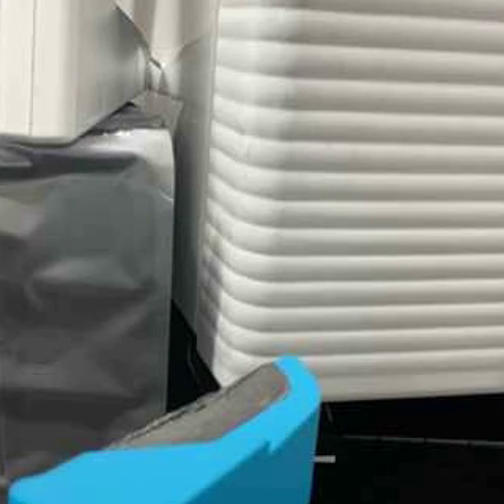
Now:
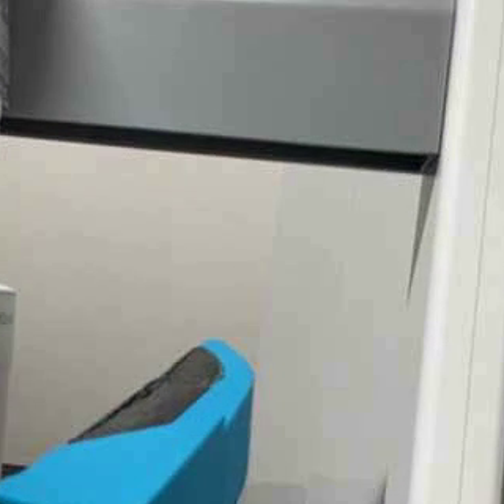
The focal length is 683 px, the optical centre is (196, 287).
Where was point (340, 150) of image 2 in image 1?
out of view
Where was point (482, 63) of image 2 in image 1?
out of view
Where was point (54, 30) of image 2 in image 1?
out of view
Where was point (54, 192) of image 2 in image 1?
out of view
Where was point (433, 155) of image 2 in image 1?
out of view
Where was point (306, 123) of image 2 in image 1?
out of view
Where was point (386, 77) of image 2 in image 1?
out of view
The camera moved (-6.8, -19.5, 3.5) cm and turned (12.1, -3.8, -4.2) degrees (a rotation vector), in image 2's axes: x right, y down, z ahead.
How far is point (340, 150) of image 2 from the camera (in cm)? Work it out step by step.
Match in image 1: out of view, so can't triangulate
Depth by eye: about 18.0 cm
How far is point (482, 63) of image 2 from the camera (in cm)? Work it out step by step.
Match in image 1: out of view, so can't triangulate
Depth by eye: about 16.9 cm
